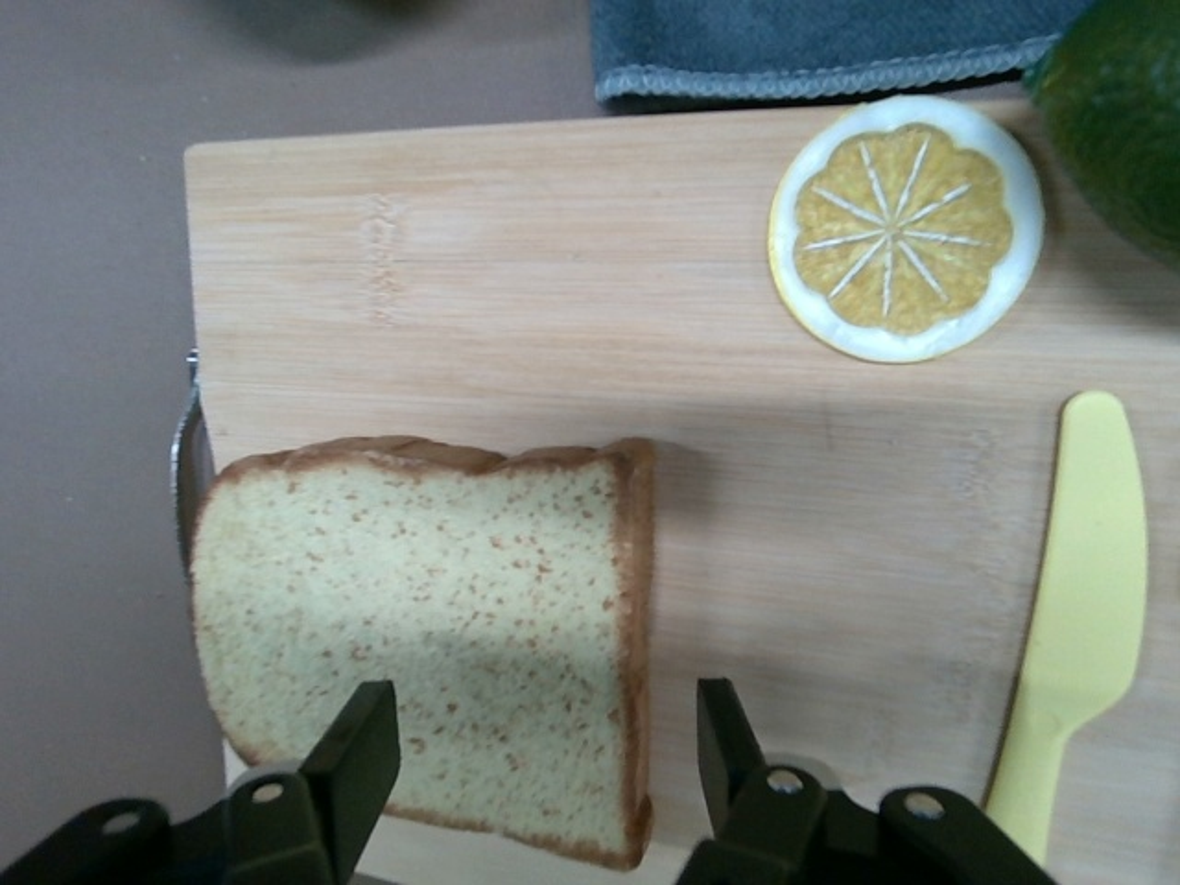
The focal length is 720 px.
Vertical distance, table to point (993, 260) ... 18 mm
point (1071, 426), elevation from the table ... 16 mm
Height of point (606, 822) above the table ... 29 mm
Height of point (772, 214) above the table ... 16 mm
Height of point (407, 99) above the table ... 0 mm
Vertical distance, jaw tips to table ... 53 mm
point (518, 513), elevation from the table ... 28 mm
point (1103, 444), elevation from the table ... 16 mm
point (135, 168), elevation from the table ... 0 mm
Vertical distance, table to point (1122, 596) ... 17 mm
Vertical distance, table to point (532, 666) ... 28 mm
